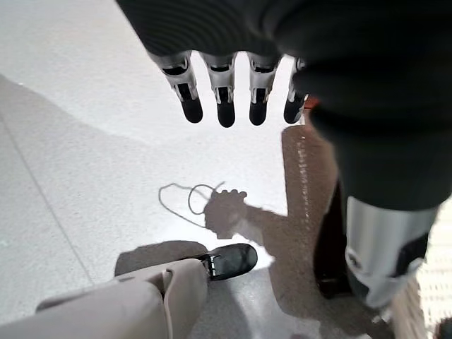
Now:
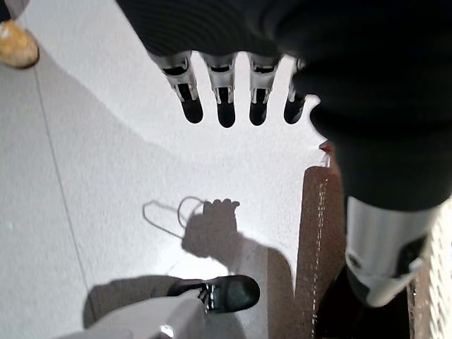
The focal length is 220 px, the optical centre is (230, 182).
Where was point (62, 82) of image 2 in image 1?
[19, 93]
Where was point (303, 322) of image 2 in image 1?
[302, 271]
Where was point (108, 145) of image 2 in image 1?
[80, 146]
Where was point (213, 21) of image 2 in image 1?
on the gripper
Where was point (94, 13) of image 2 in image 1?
[35, 14]
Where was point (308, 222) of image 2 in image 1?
[291, 180]
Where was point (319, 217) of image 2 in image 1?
[302, 174]
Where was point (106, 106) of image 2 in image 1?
[68, 108]
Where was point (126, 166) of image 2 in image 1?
[103, 163]
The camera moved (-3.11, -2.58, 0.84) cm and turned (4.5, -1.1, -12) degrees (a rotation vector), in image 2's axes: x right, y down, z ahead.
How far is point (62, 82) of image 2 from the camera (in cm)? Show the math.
Same point in image 1: (19, 93)
Lens distortion: small
With the camera's turn undone = (19, 93) rotated by (-4.5, 1.1, 12) degrees = (54, 75)
Disparity in x = 54 - 62 = -8 px, too small to triangulate
Estimated depth ≈ 55.2 cm
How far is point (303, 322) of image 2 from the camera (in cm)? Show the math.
Same point in image 1: (302, 271)
Lens distortion: small
With the camera's turn undone = (302, 271) rotated by (-4.5, 1.1, 12) degrees = (287, 307)
Disparity in x = 287 - 303 = -16 px
Pixels from centre = 287 - 230 = 57 px
Depth = (focal length * move right - pixels from centre * move ahead) / disparity = (220 * (-3.11) - 57 * 0.84) / (-16) = (-684.2 - 47.88) / (-16) = -732.08 / (-16) = 45.8 cm
